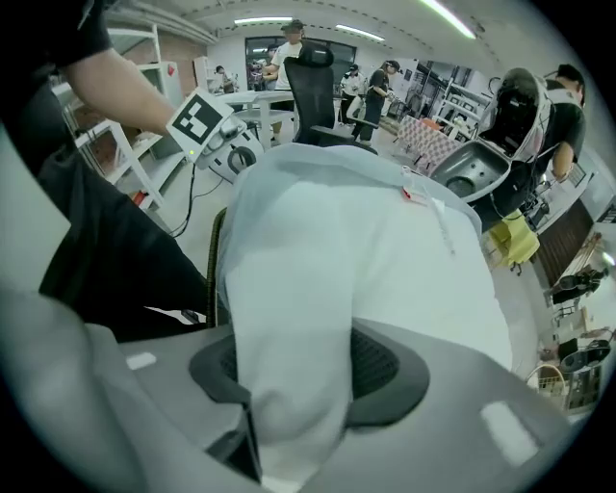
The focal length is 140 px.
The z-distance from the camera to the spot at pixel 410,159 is 225.4 centimeters.
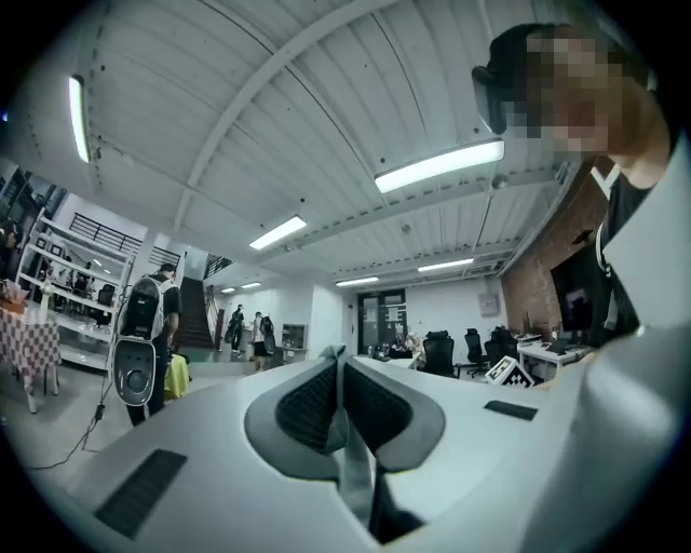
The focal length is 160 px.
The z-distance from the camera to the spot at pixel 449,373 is 210.2 centimeters.
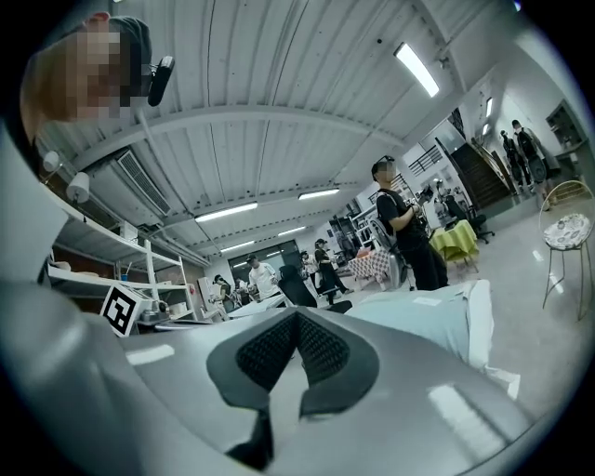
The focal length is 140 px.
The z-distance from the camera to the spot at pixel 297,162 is 252.7 centimeters.
